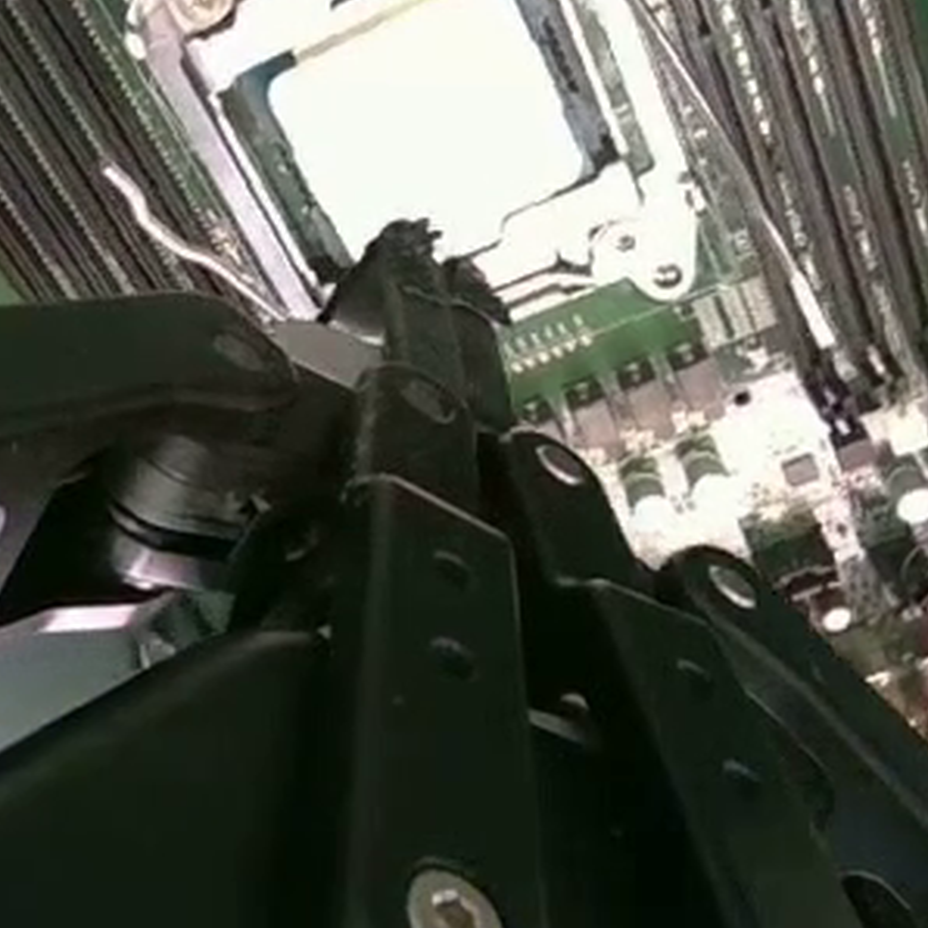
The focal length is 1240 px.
Q: The flat silvery-beige square cpu at pixel 431,110 less wide than 10 cm? Write 1 for yes and 0 for no.
A: 1
Q: Can you tell how far the flat silvery-beige square cpu at pixel 431,110 is from the camera?
A: 20.3 cm
